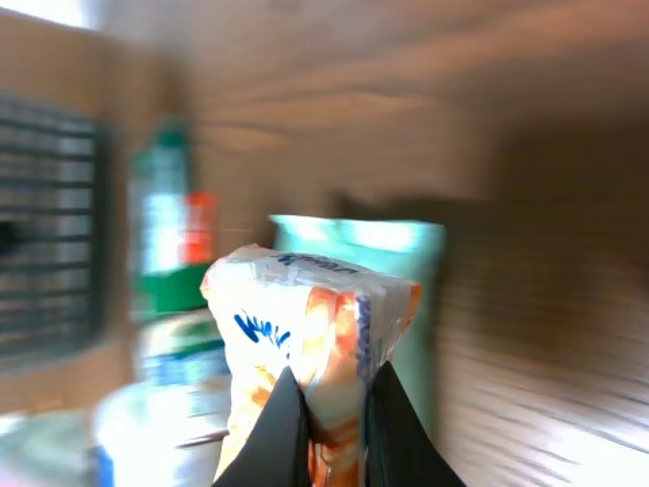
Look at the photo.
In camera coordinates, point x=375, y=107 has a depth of 7.5 inches.
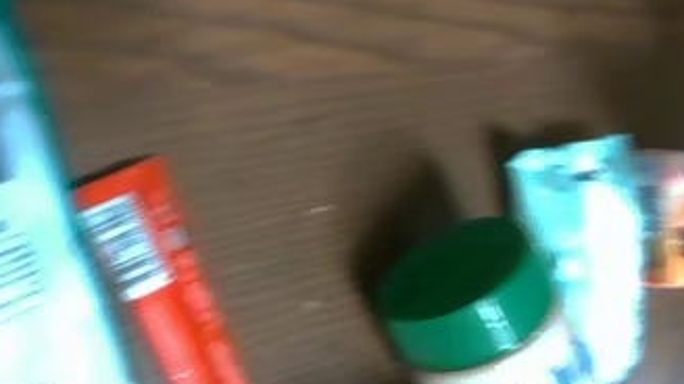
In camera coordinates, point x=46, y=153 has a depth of 7.7 inches.
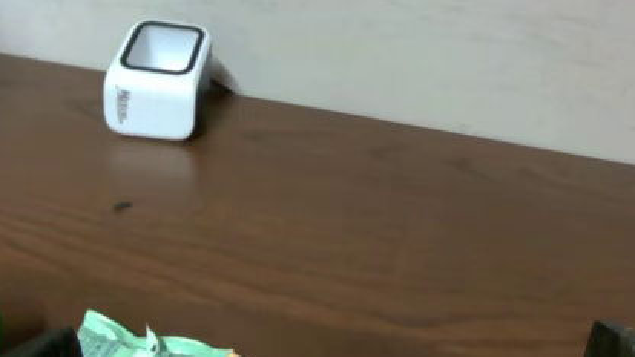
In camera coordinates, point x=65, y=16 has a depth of 24.3 inches.
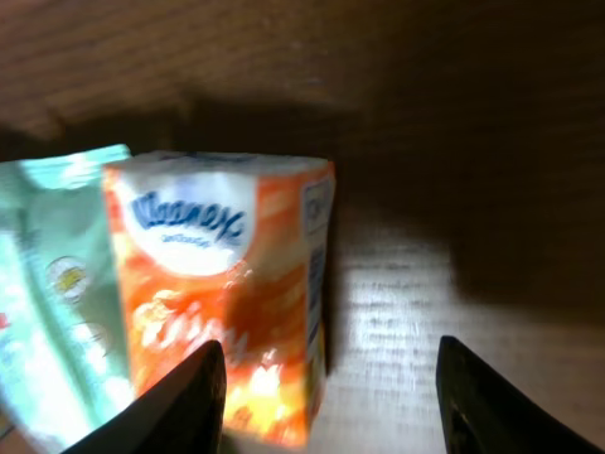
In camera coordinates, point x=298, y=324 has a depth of 3.9 inches.
